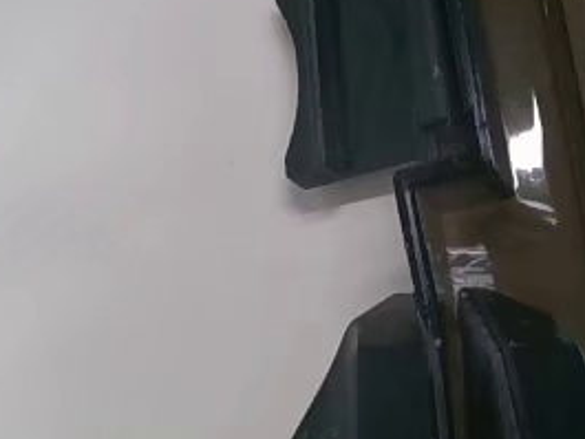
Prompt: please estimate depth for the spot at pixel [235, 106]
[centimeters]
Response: It's roughly 12.9cm from the lens.

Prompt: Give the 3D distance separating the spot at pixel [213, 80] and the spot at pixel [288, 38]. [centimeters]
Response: roughly 1.3cm

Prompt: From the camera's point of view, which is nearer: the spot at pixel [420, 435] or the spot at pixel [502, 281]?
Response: Going with the spot at pixel [420, 435].

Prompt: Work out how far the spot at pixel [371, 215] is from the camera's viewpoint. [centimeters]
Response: The spot at pixel [371, 215] sits about 11.4cm away.

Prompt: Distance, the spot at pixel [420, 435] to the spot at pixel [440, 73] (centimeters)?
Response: 5.0cm or so.

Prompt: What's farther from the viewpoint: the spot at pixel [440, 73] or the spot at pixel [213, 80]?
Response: Looks like the spot at pixel [213, 80].

